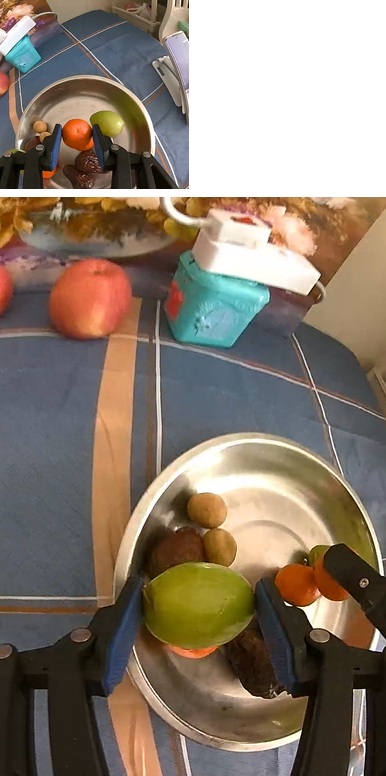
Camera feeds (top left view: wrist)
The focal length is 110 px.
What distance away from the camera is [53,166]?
62 millimetres

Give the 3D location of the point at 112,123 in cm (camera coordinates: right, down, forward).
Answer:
(2.6, 3.9, 14.2)

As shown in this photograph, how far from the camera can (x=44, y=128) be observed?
0.557 feet

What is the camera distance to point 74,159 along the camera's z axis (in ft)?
0.510

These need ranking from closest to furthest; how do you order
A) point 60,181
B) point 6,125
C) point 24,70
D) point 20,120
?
point 60,181 < point 20,120 < point 6,125 < point 24,70

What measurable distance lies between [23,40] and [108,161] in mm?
284

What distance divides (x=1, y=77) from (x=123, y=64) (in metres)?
0.316

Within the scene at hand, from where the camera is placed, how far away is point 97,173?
0.141m

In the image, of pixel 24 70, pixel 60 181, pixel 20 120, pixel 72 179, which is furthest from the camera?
pixel 24 70

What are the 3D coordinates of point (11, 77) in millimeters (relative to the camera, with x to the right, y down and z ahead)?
(-253, -57, 263)

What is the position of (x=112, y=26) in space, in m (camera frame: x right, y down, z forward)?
(0.063, -0.204, 0.282)

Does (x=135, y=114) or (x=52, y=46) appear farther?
(x=52, y=46)

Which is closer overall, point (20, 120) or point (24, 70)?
point (20, 120)

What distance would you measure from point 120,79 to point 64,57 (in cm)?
14.7

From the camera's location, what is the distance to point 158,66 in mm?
202

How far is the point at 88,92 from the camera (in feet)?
0.626

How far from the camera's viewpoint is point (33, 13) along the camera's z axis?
0.209m

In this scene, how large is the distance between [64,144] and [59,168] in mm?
48

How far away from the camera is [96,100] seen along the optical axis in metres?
0.189

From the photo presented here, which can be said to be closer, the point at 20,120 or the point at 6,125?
the point at 20,120

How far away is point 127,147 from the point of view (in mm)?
150

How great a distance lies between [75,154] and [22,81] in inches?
8.98

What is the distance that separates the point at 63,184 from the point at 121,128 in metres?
0.138
